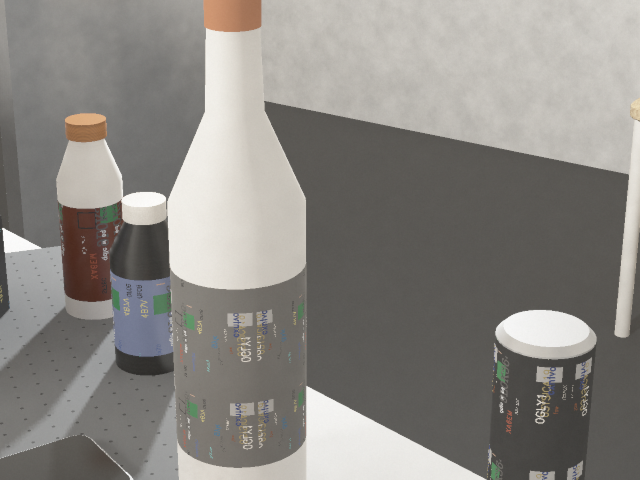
(1) Tell me how far into the scene the bottle at (x=88, y=216) sits, measured from the camera. Give it in inches. Leave out the unit.
Solution: 39.8
(2) What's the spatial distance between the spot at (x=544, y=357) and the bottle at (x=88, y=216)? Give it in inches. Leave out the unit.
Solution: 16.9
(3) Estimate the camera's range to the spot at (x=291, y=311). Give it in inches. Leave out the unit.
Solution: 29.5
(4) is the spot at (x=269, y=216) closer than 40 inches to the camera
Yes or no?
Solution: yes
(5) Please determine whether the spot at (x=19, y=275) is closer to the camera than the spot at (x=544, y=357). Yes or no?
Solution: no
(6) Farther one, the spot at (x=277, y=360) or the spot at (x=97, y=133)?
Solution: spot at (x=97, y=133)
(7) Say the depth of the spot at (x=622, y=81). Give it in inches. Leave out the unit.
Solution: 135.3
